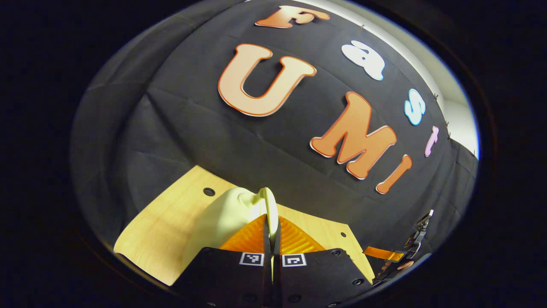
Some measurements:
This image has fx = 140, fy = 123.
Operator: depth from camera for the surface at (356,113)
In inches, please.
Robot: 17.7 in or so.
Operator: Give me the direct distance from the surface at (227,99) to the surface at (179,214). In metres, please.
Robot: About 0.528 m apart.
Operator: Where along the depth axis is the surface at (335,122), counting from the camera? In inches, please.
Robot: Roughly 19.2 in from the viewpoint.
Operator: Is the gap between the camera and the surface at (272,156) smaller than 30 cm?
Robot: No
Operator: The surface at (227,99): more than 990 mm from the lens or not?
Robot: No
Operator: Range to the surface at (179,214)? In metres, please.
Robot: Somewhere near 0.367 m.
